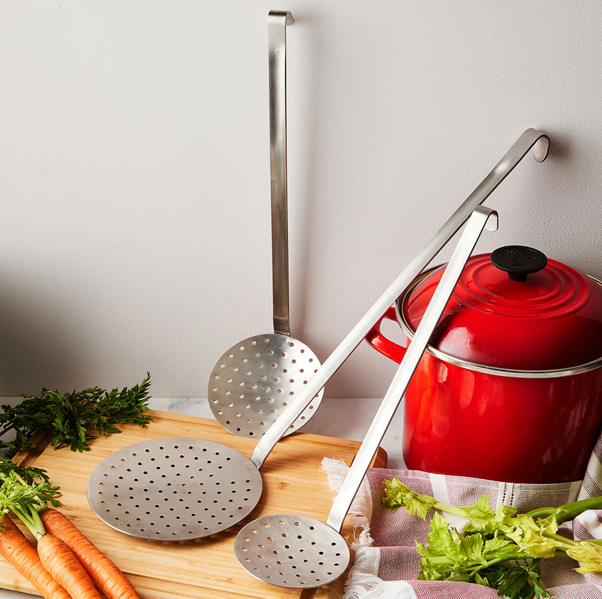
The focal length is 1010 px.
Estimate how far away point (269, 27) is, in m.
1.02
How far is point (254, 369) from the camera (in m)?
1.17
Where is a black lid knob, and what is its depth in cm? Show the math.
Position in the image: (518, 261)
Opposite edges: (491, 258), (546, 263)
Size in pixels = sqrt((546 - 491)^2 + (263 - 258)^2) = 55 px
True size ≈ 5.4 cm
Depth = focal length * true size / size in pixels = 1010 * 5.4 / 55 = 99.2 cm
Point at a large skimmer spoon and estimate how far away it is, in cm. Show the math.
Position in the image: (232, 461)
Opposite edges: (128, 533), (546, 150)
Size in pixels = sqrt((546 - 128)^2 + (533 - 150)^2) = 567 px
True size ≈ 58.3 cm
Depth = focal length * true size / size in pixels = 1010 * 58.3 / 567 = 103.9 cm
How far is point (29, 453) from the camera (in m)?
1.10
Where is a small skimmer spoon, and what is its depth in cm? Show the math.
Position in the image: (321, 540)
Opposite edges: (276, 585), (493, 212)
Size in pixels = sqrt((493 - 276)^2 + (585 - 212)^2) = 432 px
True size ≈ 41.2 cm
Depth = focal length * true size / size in pixels = 1010 * 41.2 / 432 = 96.3 cm
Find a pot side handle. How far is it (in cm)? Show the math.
Position in the image: (384, 341)
Opposite edges: (379, 318), (398, 364)
Size in pixels = sqrt((398 - 379)^2 + (364 - 318)^2) = 50 px
True size ≈ 5.1 cm
Depth = focal length * true size / size in pixels = 1010 * 5.1 / 50 = 103.0 cm
